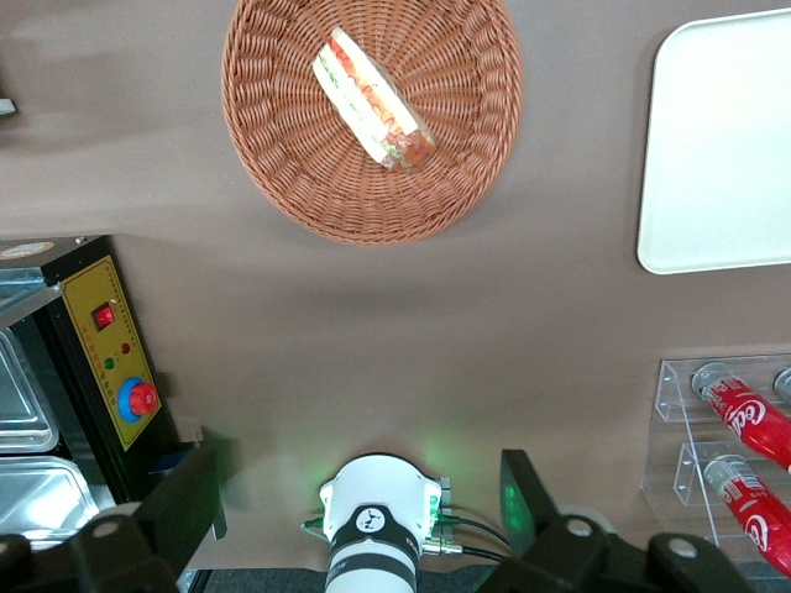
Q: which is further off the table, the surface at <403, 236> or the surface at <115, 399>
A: the surface at <115, 399>
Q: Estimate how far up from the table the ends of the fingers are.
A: about 0.432 m
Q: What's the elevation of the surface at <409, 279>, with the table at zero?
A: about 0.000 m
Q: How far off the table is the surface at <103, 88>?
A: about 0.000 m
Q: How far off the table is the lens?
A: about 0.557 m
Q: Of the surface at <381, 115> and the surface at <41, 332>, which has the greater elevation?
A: the surface at <41, 332>
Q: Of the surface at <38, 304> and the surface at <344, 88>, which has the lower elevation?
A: the surface at <344, 88>
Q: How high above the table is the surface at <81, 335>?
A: about 0.108 m
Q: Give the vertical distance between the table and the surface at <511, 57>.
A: about 0.056 m
